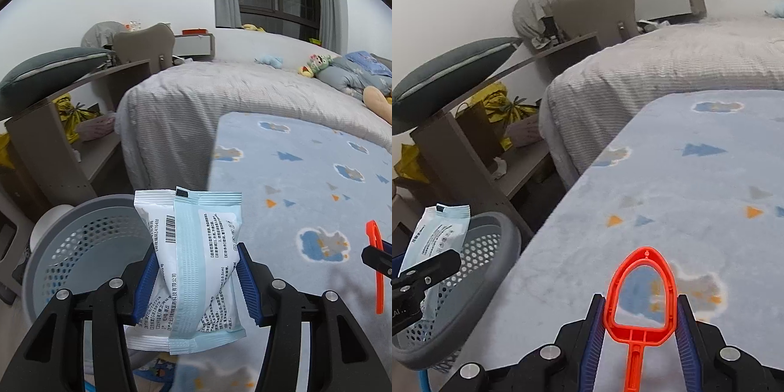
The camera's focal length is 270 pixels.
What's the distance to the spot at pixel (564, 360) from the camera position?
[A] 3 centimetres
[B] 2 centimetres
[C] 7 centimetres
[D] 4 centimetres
C
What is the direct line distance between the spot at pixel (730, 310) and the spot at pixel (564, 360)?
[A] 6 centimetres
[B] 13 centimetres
B
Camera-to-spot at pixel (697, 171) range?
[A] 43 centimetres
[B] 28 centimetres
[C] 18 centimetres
B
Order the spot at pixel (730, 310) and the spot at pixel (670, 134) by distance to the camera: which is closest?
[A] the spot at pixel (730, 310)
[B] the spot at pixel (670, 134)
A
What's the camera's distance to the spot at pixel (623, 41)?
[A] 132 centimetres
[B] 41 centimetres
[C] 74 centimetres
A
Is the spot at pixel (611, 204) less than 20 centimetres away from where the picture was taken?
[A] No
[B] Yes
A
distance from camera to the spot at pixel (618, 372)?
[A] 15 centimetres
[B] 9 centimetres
A
